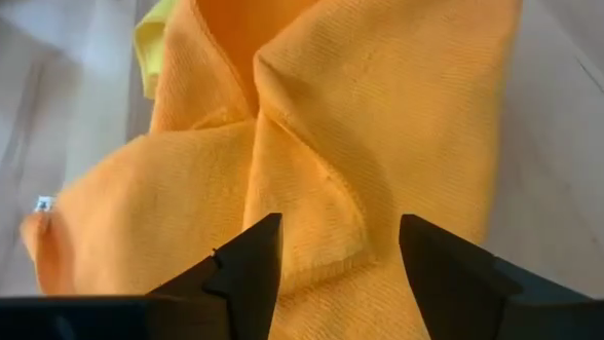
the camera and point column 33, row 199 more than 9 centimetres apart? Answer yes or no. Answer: yes
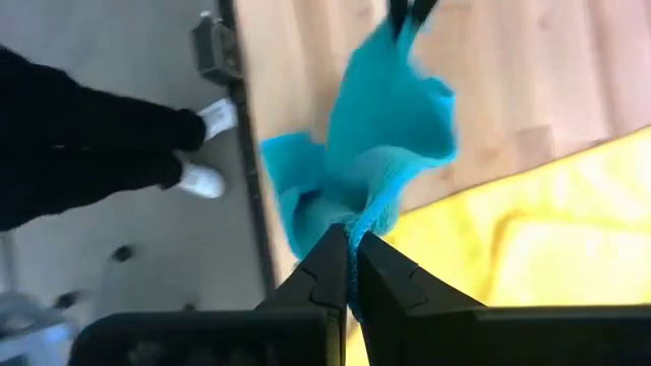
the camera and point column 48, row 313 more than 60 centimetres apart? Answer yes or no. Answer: yes
